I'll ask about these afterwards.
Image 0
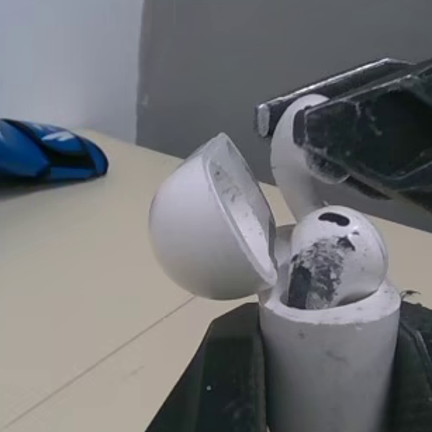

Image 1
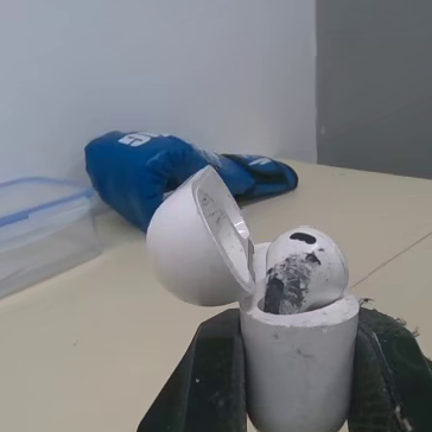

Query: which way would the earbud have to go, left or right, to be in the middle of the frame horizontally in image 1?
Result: Left.
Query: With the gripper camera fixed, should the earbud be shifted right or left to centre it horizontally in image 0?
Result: Left.
